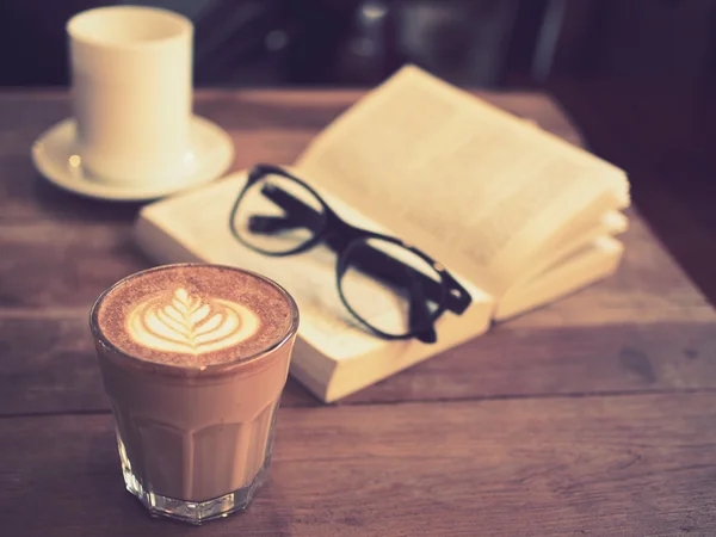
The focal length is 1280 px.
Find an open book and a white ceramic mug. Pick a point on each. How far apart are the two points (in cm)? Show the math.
Open book: pixel (426, 202), depth ~ 72.0 cm
White ceramic mug: pixel (131, 92), depth ~ 72.5 cm
Gap in the image plane ~ 17.8 cm
Depth gap = 72.5 - 72.0 = 0.5 cm
Distance = sqrt(gap in the image plane**2 + depth gap**2) = sqrt(17.8**2 + 0.5**2) = 17.8 cm
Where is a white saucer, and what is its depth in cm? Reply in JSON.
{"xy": [87, 185], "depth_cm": 74.2}
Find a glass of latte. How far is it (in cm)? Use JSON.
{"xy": [195, 383], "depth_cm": 50.7}
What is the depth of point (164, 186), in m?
0.748
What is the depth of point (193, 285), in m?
0.544
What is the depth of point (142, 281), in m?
0.543
